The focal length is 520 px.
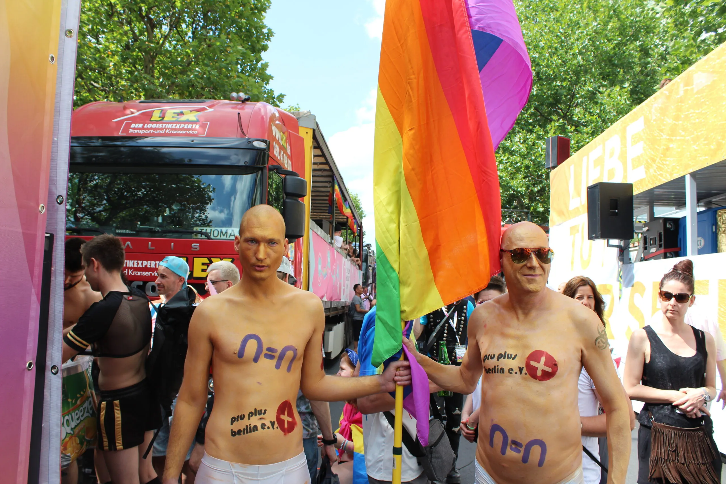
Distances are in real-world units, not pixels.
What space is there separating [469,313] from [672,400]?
76.1 inches

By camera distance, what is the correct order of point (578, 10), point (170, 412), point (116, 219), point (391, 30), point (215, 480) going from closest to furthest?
point (215, 480) < point (391, 30) < point (170, 412) < point (116, 219) < point (578, 10)

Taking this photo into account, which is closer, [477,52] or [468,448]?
[477,52]

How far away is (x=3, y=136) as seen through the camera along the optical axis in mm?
1735

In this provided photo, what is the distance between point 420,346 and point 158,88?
12.9 m

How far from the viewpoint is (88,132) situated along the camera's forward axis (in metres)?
5.80

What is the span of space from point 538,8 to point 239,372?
93.5 ft

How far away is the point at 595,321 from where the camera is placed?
2.22 metres

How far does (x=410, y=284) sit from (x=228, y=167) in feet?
11.9

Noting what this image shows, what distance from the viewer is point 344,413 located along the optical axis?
3957mm

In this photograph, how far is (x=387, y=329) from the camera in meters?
2.40

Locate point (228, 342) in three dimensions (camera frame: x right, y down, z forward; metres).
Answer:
(-0.57, 0.43, 2.22)

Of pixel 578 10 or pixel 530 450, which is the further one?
pixel 578 10

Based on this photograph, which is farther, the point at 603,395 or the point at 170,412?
the point at 170,412

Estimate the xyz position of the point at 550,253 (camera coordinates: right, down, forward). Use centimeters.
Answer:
(82, 5, 229)

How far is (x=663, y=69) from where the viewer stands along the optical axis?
21.7m

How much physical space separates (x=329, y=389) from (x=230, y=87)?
14.0m

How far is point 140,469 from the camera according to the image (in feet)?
11.6

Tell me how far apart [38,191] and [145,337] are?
1.69 meters

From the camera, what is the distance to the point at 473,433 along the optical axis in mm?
2902

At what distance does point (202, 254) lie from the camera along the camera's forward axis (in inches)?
212

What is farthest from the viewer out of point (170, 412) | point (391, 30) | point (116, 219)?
point (116, 219)

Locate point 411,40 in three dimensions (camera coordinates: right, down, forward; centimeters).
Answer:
(24, -99, 255)
